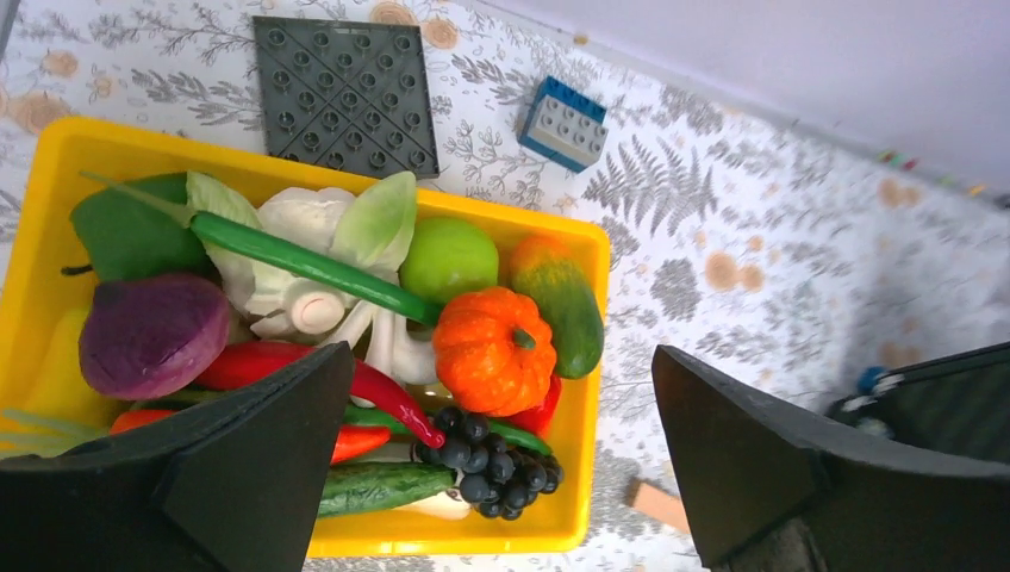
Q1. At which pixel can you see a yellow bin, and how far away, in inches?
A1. (154, 149), 12.0 inches

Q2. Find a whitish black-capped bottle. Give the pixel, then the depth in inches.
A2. I can't spot any whitish black-capped bottle.

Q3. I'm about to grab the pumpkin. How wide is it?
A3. 3.0 inches

